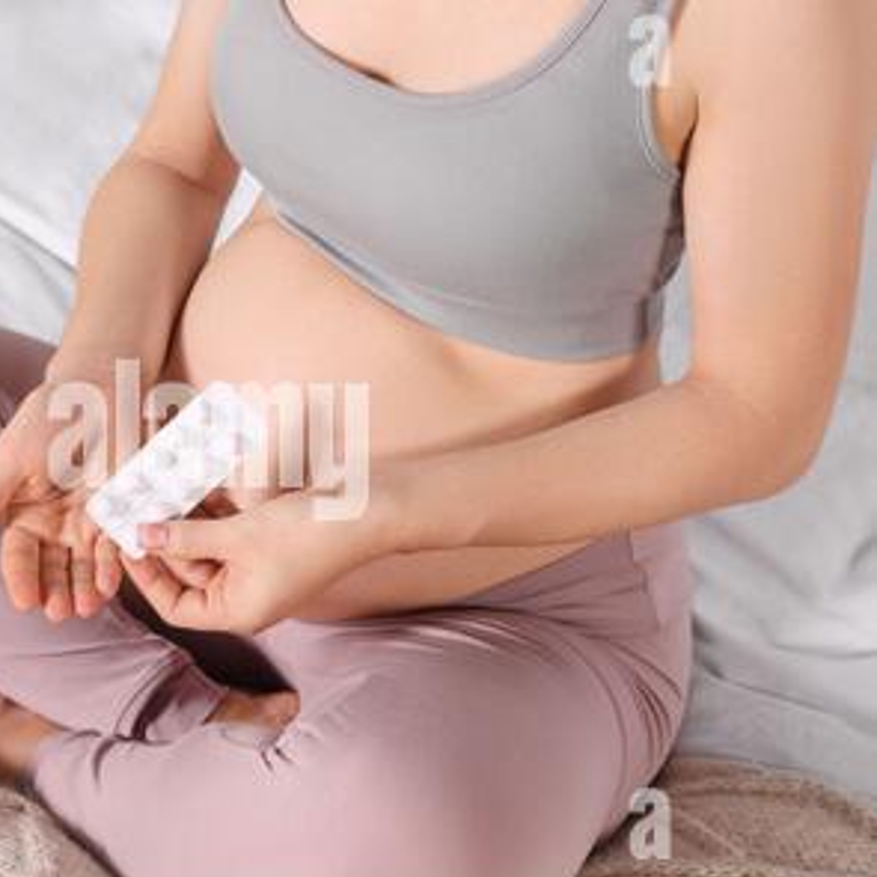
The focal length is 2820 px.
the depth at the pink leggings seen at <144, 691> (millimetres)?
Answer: 1520 mm
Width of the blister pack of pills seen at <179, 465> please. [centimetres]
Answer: 4.0 cm
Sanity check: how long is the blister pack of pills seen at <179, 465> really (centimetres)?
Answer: 10.1 cm
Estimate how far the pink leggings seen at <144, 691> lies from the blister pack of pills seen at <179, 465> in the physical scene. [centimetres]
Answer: 13.6 cm
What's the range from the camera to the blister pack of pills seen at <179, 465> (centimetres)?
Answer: 146.4 cm
